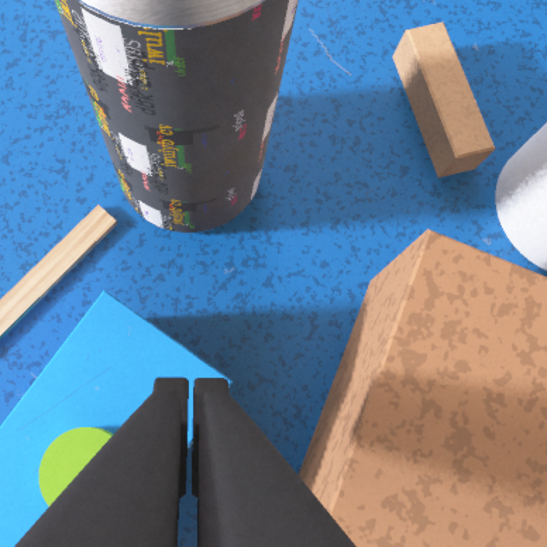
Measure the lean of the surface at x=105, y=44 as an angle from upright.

0°.

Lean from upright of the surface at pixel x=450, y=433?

90°.

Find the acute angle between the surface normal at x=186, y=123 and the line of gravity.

90°.

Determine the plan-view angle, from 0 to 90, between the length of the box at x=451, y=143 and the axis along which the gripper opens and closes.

75°.

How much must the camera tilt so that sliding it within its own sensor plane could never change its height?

14°.

